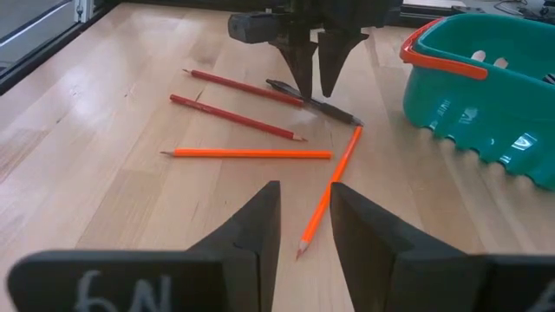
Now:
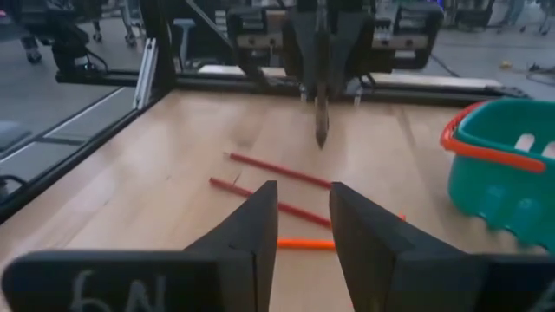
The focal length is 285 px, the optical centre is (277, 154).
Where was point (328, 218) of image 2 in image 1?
[294, 133]
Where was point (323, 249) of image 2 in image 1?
[288, 158]
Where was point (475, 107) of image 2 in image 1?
[438, 21]
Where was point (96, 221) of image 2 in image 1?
[50, 139]
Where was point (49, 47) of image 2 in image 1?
out of view
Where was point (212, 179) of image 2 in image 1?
[173, 96]
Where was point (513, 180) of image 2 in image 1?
[461, 90]
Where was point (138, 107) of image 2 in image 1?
[81, 19]
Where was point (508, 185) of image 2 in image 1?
[456, 95]
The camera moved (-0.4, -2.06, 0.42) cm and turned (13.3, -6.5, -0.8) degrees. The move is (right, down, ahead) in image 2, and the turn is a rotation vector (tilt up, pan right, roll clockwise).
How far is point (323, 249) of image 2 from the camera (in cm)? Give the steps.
Match in image 1: (288, 158)
Lens distortion: small
With the camera's turn undone = (288, 158) rotated by (-13.3, 6.5, 0.8) degrees = (321, 227)
Shift in y = 227 - 249 = -22 px
Pixels from centre = 227 - 154 = 73 px
Depth = (focal length × move down - pixels from centre × move ahead) / shift = (285 × (-2.06) - 73 × 0.42) / (-22) = (-587.1 - 30.66) / (-22) = -617.76 / (-22) = 28.1 cm
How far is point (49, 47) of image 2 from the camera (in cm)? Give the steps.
Match in image 1: out of view, so can't triangulate
Estimated depth ≈ 62.7 cm
